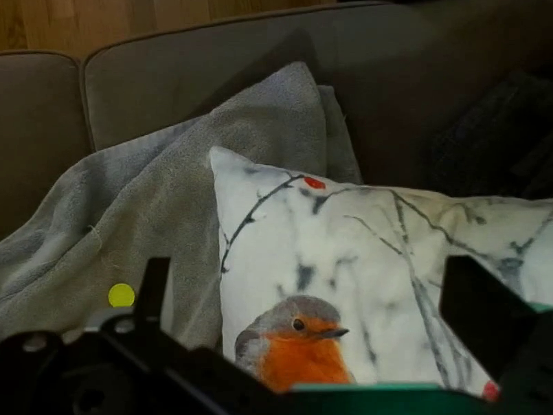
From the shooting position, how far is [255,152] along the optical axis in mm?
559

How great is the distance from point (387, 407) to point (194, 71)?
561 millimetres

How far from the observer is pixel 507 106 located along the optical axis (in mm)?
577

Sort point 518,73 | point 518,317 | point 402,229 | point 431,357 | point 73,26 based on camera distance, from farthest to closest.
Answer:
point 73,26
point 518,73
point 402,229
point 431,357
point 518,317

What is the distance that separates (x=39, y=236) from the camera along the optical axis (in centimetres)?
59.4

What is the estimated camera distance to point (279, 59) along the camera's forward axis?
60.0cm

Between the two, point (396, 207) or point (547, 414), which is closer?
point (547, 414)

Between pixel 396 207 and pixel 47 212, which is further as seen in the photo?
pixel 47 212

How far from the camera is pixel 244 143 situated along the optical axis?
560 millimetres

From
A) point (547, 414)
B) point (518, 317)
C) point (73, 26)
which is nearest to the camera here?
point (547, 414)

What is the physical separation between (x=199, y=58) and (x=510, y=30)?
35.0 cm

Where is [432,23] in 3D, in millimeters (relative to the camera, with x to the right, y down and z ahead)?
(173, -208, 597)

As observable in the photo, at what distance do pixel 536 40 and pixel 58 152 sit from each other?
576 mm

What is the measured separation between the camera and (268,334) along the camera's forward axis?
429mm

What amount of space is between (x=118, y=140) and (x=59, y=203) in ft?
0.347

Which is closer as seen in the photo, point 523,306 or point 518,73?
point 523,306

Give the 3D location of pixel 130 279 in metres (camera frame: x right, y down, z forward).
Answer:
(-0.178, 0.089, 0.598)

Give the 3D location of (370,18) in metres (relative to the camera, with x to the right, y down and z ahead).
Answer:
(0.106, -0.216, 0.598)

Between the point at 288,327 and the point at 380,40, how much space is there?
35.6 centimetres

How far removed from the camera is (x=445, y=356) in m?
0.379

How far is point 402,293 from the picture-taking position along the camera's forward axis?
403 mm

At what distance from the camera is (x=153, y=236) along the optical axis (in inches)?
23.09

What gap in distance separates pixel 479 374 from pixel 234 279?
0.206 m
